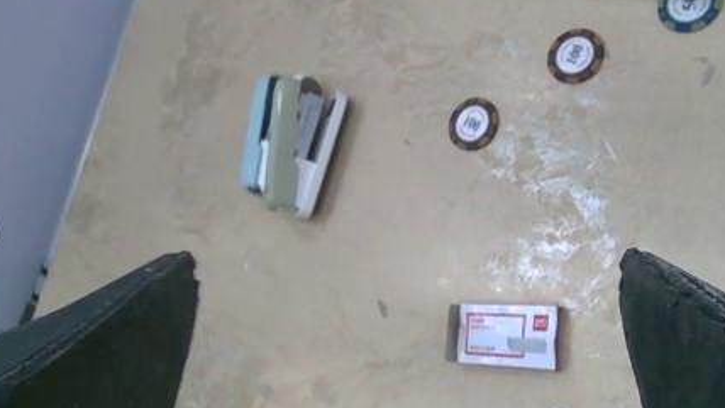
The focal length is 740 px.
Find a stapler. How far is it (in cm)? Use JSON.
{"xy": [293, 122], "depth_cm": 57.4}
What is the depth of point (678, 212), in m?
0.439
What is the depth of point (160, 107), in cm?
74.5
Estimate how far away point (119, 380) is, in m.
0.110
